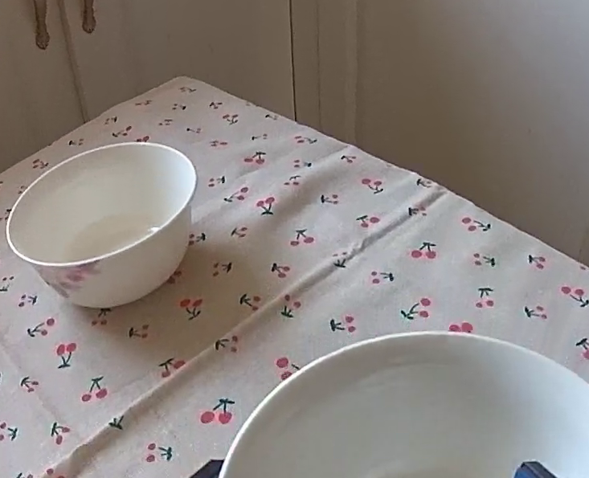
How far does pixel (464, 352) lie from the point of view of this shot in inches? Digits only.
5.9
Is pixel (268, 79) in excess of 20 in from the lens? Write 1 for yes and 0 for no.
1
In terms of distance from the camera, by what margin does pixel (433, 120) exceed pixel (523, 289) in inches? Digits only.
20.9
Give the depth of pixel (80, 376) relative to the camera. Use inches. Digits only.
11.5
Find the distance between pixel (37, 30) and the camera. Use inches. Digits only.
25.7
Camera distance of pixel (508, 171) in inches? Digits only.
30.9
